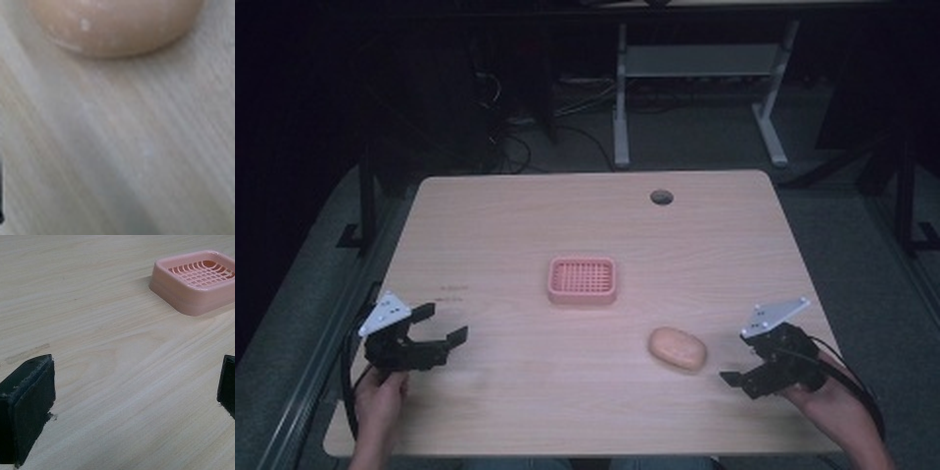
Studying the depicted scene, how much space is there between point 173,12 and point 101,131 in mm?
39

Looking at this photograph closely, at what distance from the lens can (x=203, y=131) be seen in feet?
0.482

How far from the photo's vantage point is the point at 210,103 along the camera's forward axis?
14.9 cm

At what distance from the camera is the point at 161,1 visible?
0.133 metres

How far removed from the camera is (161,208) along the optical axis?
0.465ft

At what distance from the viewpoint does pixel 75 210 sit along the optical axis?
142 mm

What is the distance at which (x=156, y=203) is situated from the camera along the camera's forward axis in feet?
0.466

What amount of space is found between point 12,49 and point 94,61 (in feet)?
0.082

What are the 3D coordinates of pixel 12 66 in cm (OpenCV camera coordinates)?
(-3.1, -1.5, 15.2)

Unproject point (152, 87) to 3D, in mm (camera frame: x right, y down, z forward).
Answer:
(10, -9, 150)

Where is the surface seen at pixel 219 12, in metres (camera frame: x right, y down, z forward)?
(0.032, -0.033, 0.155)

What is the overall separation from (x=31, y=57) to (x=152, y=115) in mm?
40

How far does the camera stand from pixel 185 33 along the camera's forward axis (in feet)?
0.504

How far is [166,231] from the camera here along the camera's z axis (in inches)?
5.52

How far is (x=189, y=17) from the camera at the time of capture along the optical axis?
0.139m
